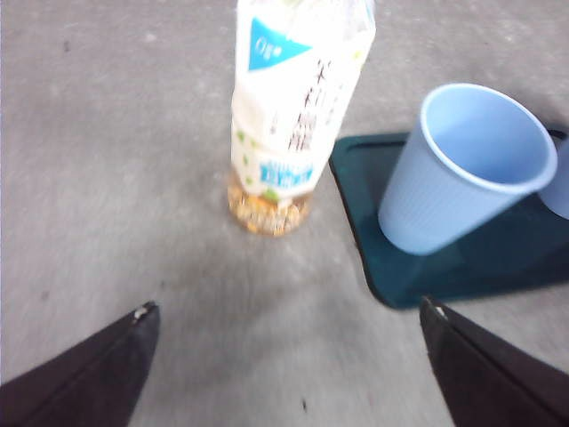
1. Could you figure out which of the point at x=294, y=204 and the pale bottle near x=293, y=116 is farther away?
the point at x=294, y=204
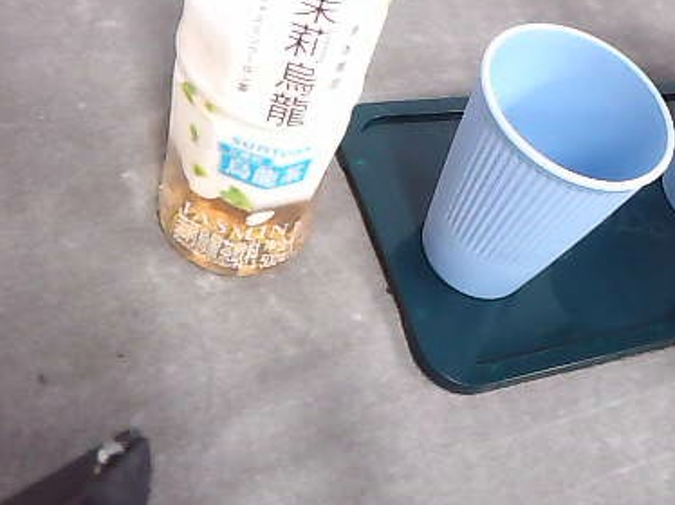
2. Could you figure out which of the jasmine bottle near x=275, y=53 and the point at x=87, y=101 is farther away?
the point at x=87, y=101
